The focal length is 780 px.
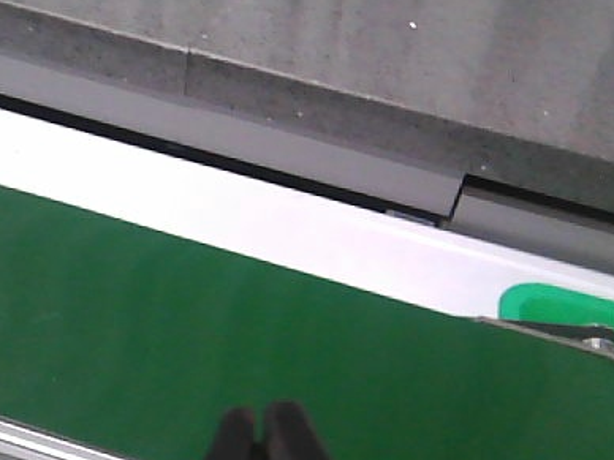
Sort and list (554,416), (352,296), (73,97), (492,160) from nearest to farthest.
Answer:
(554,416), (352,296), (492,160), (73,97)

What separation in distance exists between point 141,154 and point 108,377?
0.998 feet

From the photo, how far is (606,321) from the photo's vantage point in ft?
1.696

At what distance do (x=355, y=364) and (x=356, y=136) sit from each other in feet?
0.788

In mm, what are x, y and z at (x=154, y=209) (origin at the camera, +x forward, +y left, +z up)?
(561, 111, 15)

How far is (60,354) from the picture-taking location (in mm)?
348

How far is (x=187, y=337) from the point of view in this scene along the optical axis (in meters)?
0.372

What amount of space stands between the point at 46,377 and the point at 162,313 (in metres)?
0.067

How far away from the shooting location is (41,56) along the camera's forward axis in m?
0.591

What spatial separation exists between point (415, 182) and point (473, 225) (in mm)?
59

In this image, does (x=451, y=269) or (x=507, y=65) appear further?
(x=507, y=65)

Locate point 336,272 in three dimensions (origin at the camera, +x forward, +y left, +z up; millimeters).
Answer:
(544, -20, -30)

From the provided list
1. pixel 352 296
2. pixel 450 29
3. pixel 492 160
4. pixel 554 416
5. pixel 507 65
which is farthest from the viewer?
pixel 450 29

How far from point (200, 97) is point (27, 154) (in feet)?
0.454

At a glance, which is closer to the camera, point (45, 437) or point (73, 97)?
point (45, 437)

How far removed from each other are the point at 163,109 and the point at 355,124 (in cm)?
15.1

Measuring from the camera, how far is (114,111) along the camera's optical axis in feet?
2.011

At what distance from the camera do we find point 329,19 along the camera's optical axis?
0.666 meters

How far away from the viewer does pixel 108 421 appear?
324 millimetres

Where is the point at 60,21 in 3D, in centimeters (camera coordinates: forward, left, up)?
(57.0, 18.1, 15.3)

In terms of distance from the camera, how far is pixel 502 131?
1.826 feet

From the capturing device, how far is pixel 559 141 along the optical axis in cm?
55.8

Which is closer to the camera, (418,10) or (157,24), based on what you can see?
(157,24)
